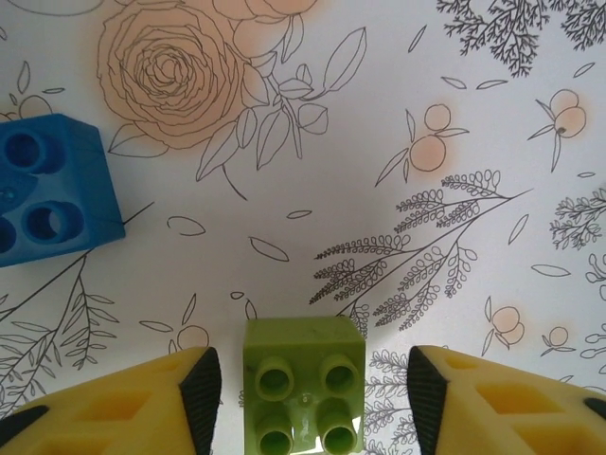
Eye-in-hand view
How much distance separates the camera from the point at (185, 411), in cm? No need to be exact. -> approximately 7 centimeters
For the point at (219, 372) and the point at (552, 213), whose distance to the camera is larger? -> the point at (552, 213)
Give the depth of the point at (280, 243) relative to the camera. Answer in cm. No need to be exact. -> approximately 11 centimeters
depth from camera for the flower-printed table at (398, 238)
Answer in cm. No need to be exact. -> approximately 11 centimeters
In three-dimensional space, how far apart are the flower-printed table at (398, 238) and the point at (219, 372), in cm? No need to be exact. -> approximately 6 centimeters
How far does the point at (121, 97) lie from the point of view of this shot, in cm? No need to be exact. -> approximately 10 centimeters
